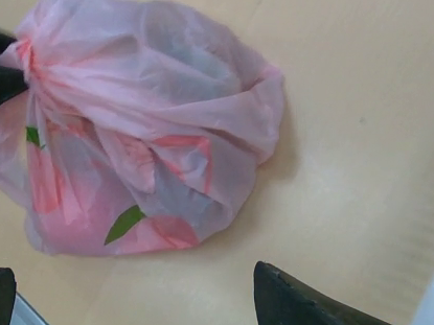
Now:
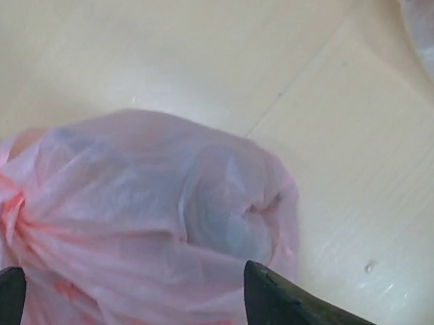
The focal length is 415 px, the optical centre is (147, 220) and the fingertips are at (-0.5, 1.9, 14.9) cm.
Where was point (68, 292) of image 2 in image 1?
[79, 132]
